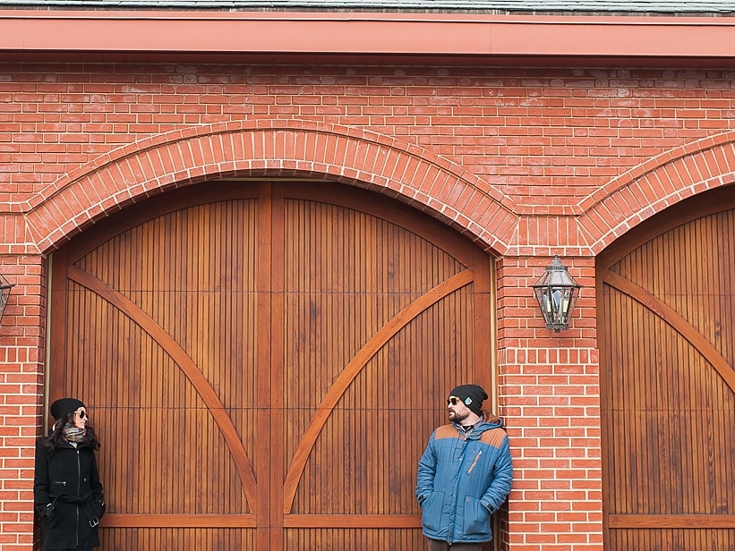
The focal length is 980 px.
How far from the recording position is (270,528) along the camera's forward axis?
21.5 ft

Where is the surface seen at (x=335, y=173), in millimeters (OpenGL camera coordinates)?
(-214, 668, -6411)

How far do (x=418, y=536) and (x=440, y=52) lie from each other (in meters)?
3.21

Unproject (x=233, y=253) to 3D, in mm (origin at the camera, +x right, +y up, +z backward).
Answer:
(-930, 152, -6697)

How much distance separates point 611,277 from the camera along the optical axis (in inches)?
272

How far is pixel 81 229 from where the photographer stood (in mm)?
6252

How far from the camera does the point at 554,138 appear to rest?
6.63 meters

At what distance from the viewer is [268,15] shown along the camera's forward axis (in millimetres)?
6152

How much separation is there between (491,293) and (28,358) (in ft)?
10.3

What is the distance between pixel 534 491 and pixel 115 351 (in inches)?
115

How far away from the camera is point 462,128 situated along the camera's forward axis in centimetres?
657

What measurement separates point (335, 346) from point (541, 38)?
244 cm

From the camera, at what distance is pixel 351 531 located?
6.64 m

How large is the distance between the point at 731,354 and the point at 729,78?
1.88 metres

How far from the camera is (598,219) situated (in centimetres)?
659

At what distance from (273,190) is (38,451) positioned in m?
2.34

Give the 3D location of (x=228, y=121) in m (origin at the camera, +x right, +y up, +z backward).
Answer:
(-0.92, 1.02, -6.37)

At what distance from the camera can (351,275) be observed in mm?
6780
